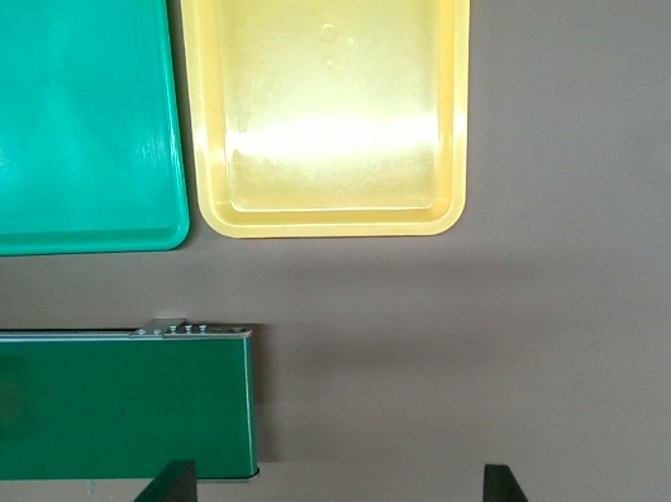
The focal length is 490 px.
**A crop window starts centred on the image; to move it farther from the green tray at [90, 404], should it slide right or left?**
Right.

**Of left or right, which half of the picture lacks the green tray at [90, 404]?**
Right.

